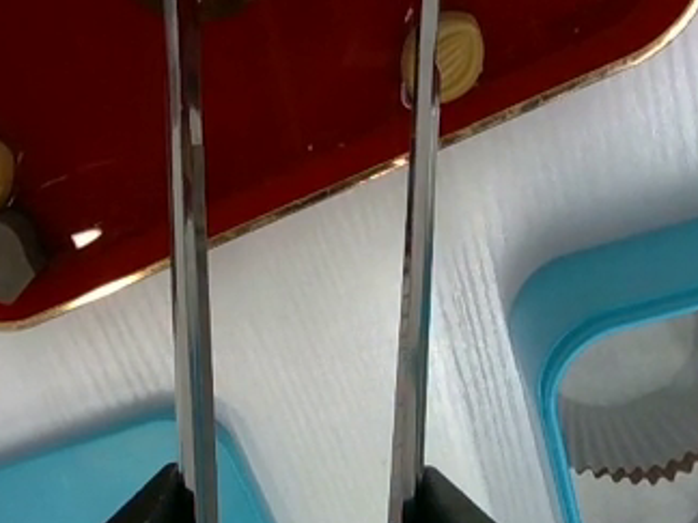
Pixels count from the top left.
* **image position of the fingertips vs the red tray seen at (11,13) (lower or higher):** lower
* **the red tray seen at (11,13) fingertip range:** 0.172 m
